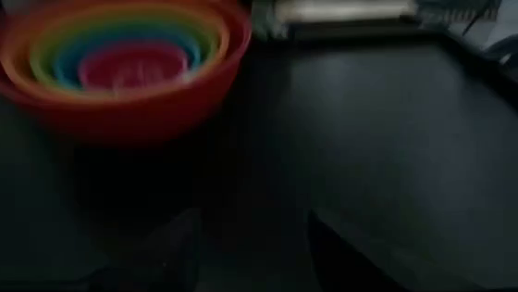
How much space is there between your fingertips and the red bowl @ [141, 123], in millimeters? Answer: 156 mm
